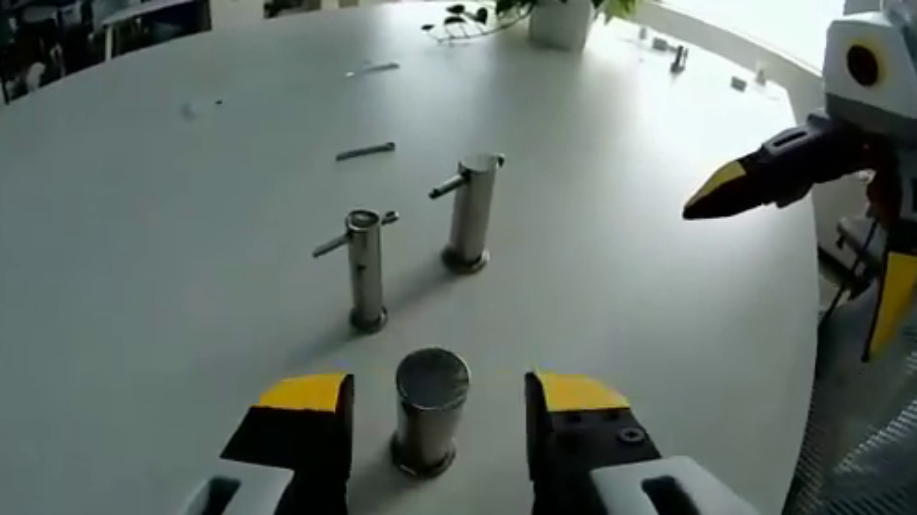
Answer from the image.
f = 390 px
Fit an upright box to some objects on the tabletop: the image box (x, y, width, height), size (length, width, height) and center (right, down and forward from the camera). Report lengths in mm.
1. metal cylinder: [391, 348, 80, 130]; [20, 20, 64]; [-9, 58, 122] mm
2. metal cylinder: [345, 209, 42, 124]; [14, 13, 64]; [-40, 10, 168] mm

